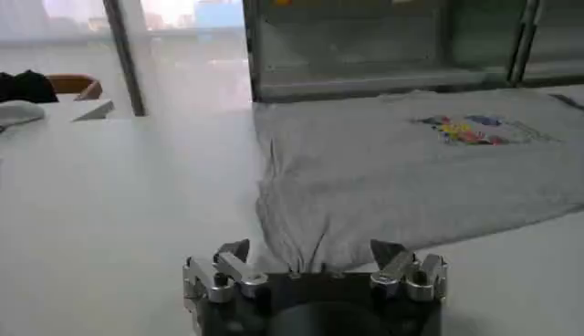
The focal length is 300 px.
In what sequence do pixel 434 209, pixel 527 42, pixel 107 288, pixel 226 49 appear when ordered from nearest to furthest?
pixel 107 288 < pixel 434 209 < pixel 527 42 < pixel 226 49

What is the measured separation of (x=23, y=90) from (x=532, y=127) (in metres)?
1.873

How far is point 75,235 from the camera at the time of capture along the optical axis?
266 millimetres

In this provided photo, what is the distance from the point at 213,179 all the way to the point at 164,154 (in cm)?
12.0

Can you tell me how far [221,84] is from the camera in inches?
65.95

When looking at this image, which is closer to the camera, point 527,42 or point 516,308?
point 516,308

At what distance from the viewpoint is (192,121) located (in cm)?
55.6

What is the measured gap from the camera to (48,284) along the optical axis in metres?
0.215

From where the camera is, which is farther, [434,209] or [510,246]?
[434,209]

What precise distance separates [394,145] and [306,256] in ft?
0.805

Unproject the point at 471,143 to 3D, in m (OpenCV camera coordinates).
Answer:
(0.242, -0.038, 0.406)

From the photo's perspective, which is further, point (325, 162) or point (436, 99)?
point (436, 99)

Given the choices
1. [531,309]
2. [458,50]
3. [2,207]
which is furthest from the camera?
[458,50]

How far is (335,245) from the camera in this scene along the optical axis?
240 millimetres

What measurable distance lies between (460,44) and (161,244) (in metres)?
1.577

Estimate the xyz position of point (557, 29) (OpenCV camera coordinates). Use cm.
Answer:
(133.3, -71.3, 150.8)

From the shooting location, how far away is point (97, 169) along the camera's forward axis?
1.283 ft

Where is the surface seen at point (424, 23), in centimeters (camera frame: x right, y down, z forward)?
(63.2, -71.0, 143.2)

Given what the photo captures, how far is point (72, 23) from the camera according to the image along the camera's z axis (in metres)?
1.530

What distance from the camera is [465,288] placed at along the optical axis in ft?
0.643

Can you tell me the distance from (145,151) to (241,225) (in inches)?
9.91

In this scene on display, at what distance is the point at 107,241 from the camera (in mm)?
256

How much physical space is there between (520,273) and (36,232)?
0.396 metres
